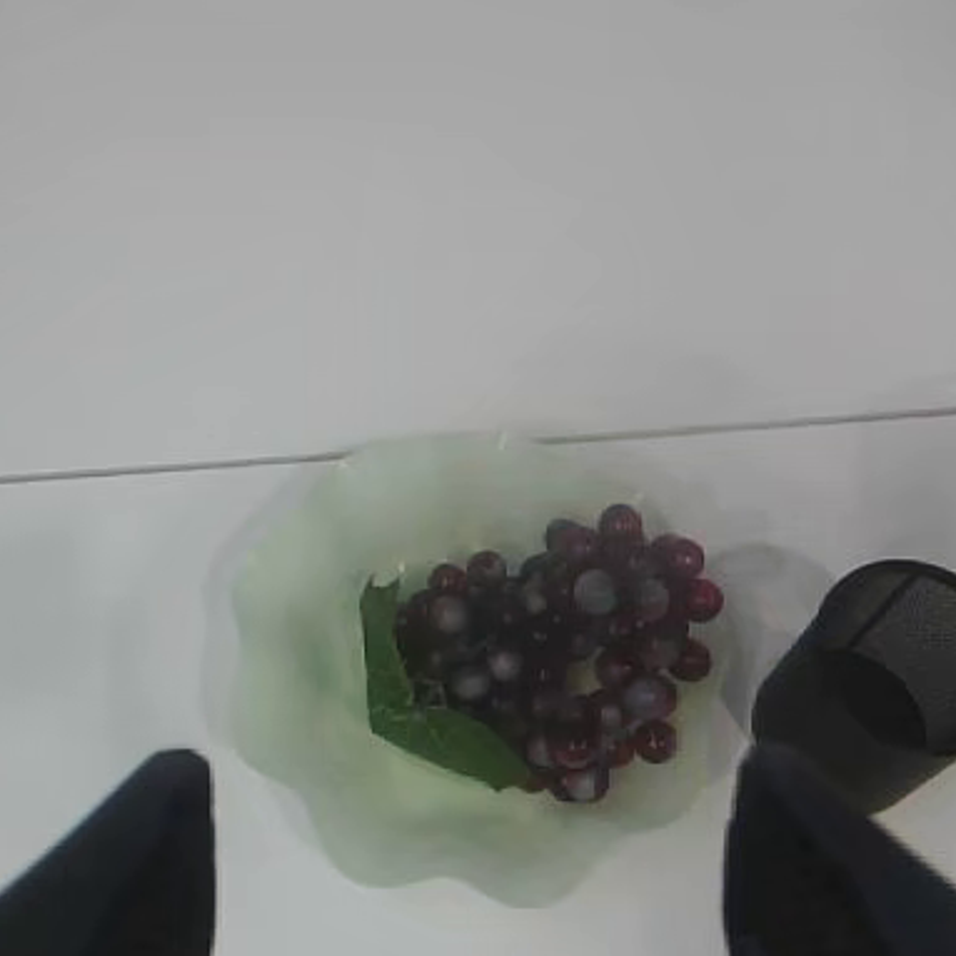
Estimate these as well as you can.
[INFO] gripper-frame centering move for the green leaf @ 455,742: Left 0.002 m and down 0.211 m
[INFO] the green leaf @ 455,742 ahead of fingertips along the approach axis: 0.354 m
